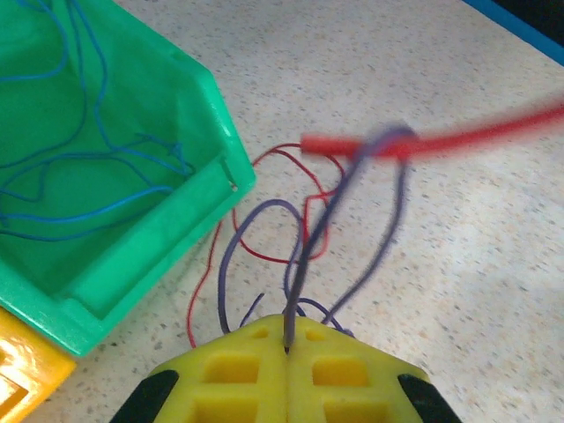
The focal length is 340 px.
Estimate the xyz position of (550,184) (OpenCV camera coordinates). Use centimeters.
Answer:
(23.3, -2.3, 29.5)

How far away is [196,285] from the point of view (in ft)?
0.629

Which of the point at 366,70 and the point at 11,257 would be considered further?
the point at 366,70

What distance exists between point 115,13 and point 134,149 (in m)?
0.078

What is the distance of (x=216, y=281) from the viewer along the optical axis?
195mm

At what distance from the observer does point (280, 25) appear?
0.306m

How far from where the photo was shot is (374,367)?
0.214ft

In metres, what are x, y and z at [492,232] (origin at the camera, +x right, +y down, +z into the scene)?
(0.158, 0.016, 0.256)

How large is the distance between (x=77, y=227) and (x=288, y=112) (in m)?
0.164

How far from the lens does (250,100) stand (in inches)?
10.24

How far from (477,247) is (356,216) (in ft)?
0.309

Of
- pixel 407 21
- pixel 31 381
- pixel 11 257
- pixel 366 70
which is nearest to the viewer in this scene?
pixel 31 381

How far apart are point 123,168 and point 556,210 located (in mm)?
334

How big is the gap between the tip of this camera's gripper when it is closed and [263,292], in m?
0.107

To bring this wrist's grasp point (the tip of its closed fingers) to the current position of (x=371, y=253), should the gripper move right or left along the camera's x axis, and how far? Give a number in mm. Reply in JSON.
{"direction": "right", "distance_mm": 57}

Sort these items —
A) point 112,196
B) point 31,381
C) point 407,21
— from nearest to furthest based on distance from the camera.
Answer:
point 31,381, point 112,196, point 407,21

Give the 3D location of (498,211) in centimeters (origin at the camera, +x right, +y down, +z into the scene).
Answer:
(17.0, 0.1, 26.7)

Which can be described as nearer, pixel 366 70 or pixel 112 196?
pixel 112 196

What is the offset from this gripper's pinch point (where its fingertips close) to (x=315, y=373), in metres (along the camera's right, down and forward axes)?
(0.005, -0.001, -0.024)

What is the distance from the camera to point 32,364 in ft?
0.410

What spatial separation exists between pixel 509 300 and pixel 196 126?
23.4cm

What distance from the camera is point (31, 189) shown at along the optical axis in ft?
0.624

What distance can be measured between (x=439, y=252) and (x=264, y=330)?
0.633 feet

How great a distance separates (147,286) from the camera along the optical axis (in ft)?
0.520

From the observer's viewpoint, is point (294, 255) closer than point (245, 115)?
Yes

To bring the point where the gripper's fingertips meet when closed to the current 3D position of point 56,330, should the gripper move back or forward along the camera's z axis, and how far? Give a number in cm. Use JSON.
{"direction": "forward", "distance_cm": 3.5}

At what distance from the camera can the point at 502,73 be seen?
0.355m
